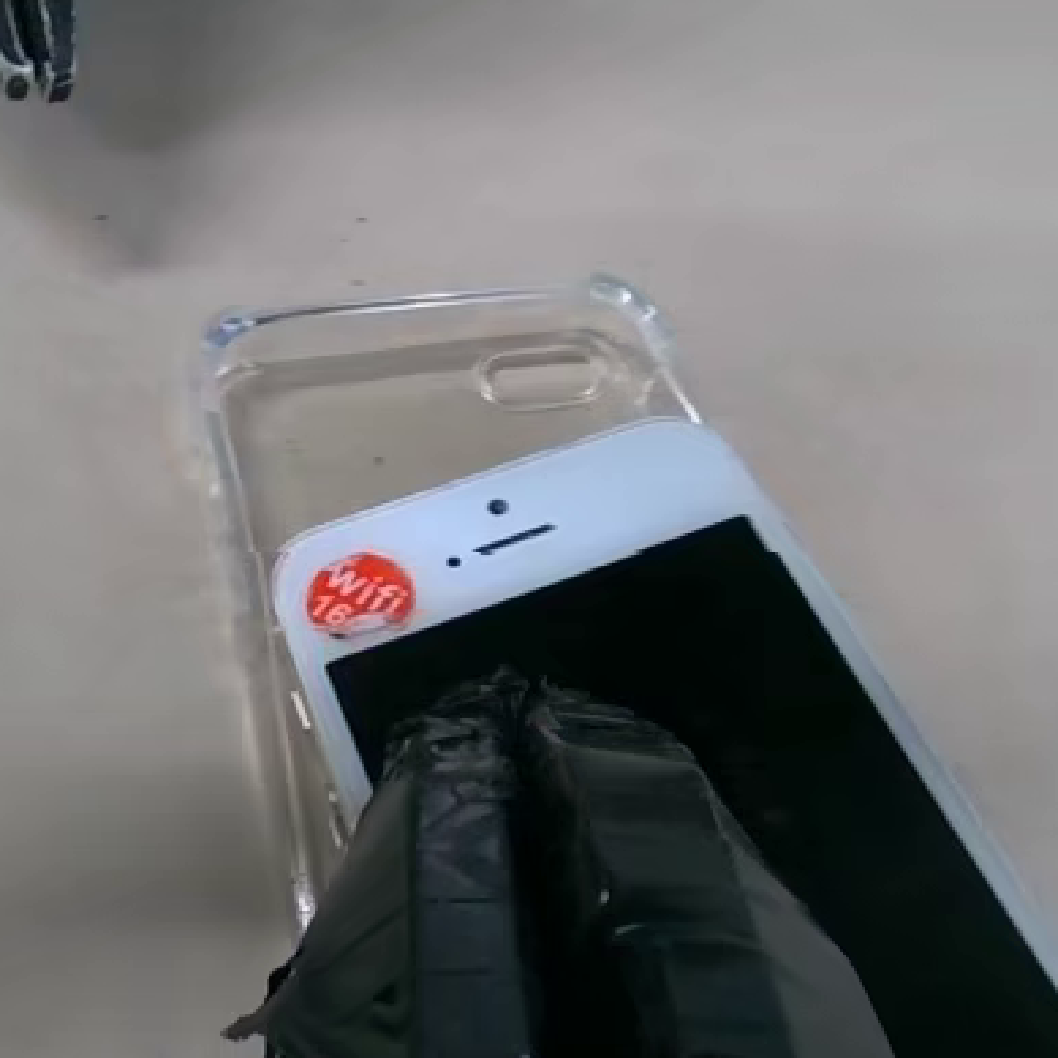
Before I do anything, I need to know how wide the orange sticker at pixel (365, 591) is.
11 millimetres.
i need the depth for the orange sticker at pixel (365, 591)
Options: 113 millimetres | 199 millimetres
113 millimetres
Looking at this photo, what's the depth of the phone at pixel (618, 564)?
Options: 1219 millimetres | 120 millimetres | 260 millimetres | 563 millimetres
120 millimetres
